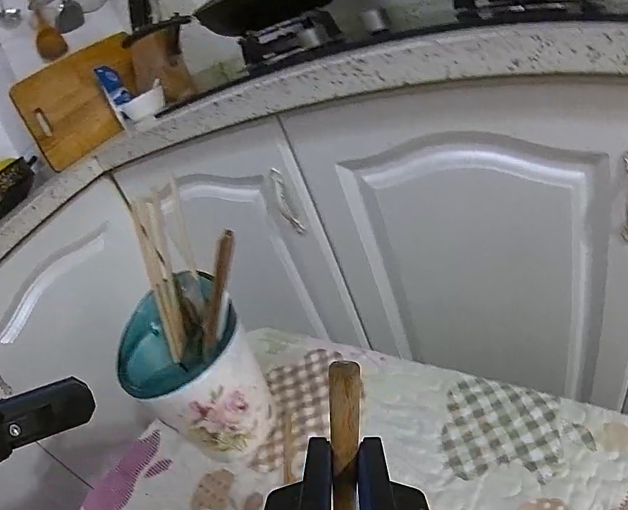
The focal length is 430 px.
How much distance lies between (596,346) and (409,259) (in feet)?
0.95

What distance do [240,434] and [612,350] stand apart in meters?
0.49

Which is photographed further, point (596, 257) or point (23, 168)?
point (23, 168)

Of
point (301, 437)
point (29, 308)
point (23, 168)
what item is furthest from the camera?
point (23, 168)

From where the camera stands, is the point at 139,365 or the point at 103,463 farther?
the point at 103,463

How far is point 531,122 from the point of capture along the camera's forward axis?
38.5cm

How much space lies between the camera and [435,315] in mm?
619

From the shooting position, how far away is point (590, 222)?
1.342ft

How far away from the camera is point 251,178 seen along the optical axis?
63.3 centimetres

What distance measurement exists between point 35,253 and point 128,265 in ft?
0.70

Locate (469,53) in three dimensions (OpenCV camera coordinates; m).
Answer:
(0.138, -0.194, 0.356)

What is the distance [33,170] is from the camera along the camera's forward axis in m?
1.02

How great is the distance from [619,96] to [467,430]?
339 mm

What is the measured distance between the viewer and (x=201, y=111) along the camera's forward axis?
1.856 ft

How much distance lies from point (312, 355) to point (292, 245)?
0.888 ft

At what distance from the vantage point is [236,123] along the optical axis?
579 mm

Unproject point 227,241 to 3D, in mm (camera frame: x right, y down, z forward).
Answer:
(-57, -10, 285)

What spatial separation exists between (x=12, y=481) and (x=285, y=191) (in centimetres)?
72.6

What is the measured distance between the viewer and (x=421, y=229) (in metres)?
0.54

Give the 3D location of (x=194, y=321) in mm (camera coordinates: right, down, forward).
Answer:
(-113, 60, 397)

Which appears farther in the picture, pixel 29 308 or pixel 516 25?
pixel 29 308

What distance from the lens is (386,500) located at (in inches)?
3.18

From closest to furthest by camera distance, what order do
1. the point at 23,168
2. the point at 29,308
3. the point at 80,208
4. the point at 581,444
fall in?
the point at 581,444, the point at 29,308, the point at 80,208, the point at 23,168
